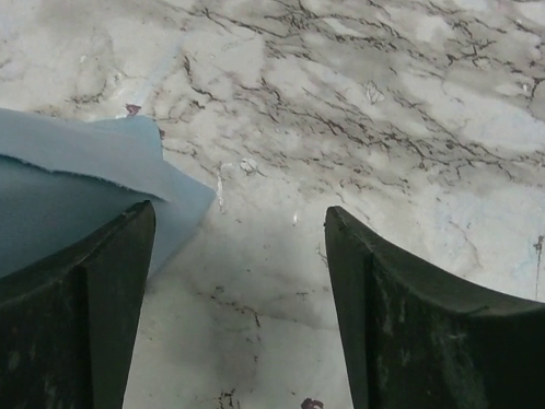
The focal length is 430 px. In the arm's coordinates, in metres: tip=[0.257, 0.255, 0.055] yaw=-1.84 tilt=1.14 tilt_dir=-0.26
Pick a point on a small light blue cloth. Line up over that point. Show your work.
Small light blue cloth: at (3, 186)
Going straight down, the gripper lands at: (244, 231)
Error right in the image ~ -0.052 m
Error up in the image ~ 0.001 m
Image right, in the arm's axes = (cos(yaw), sin(yaw)) = (cos(-1.84), sin(-1.84)) = (-0.266, -0.964)
Image up, in the arm's axes = (-sin(yaw), cos(yaw)) = (0.964, -0.266)
Move = error right * image right + error up * image up = -0.052 * (-0.266, -0.964) + 0.001 * (0.964, -0.266) = (0.015, 0.050) m
New position = tip + move = (0.257, 0.255) + (0.015, 0.050) = (0.272, 0.305) m
Length of the move = sqrt(0.015**2 + 0.050**2) = 0.052 m
Lined up to begin with (within 0.02 m)? 0.052 >= 0.02, so no
